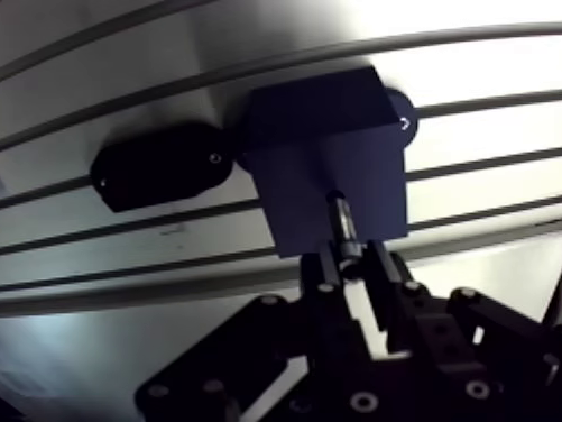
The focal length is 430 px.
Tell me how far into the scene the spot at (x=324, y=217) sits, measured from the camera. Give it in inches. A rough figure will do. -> About 9 in
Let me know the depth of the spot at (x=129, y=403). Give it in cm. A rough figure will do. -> About 52 cm
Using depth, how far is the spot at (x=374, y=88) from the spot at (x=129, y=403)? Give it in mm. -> About 515 mm
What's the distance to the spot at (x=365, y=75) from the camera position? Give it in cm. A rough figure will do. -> About 23 cm
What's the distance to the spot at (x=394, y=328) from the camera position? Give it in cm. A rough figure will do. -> About 14 cm
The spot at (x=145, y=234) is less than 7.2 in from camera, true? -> No
